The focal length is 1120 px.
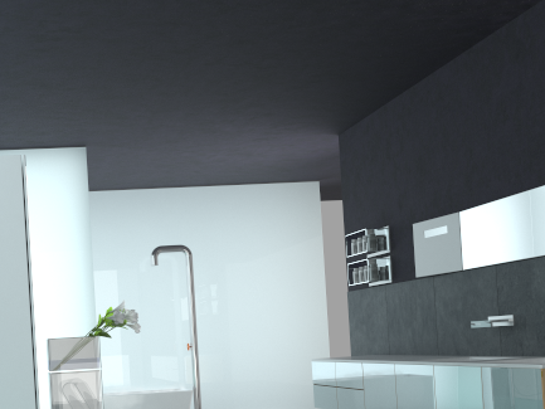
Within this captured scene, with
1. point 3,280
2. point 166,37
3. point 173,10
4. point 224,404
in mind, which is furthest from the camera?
point 224,404

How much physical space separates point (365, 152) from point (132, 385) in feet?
19.6

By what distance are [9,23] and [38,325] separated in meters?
5.52

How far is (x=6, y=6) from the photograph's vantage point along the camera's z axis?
7868mm

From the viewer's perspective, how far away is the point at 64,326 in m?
13.0

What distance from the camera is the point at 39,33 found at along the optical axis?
8.58 m

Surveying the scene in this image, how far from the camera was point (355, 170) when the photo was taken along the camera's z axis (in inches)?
531

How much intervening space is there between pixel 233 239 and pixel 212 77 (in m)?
7.28

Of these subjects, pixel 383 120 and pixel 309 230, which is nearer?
pixel 383 120

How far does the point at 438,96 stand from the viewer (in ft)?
36.0

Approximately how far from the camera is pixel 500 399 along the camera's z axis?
26.2ft

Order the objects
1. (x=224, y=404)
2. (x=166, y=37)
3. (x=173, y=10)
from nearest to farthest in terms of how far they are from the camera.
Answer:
(x=173, y=10) → (x=166, y=37) → (x=224, y=404)

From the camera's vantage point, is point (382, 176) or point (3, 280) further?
point (382, 176)

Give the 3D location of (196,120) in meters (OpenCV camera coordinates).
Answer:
(-0.83, -0.92, 12.42)

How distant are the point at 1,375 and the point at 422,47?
5.13m

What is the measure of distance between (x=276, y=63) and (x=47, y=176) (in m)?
4.16

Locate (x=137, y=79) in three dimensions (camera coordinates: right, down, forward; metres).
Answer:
(-1.24, -1.14, 10.34)

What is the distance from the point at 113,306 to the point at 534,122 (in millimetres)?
9311

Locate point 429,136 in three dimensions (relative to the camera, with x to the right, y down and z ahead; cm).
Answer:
(150, -64, 1122)

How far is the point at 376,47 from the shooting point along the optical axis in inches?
391

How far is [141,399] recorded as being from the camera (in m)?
15.8

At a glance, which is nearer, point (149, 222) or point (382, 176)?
point (382, 176)

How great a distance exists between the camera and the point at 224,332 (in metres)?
17.4
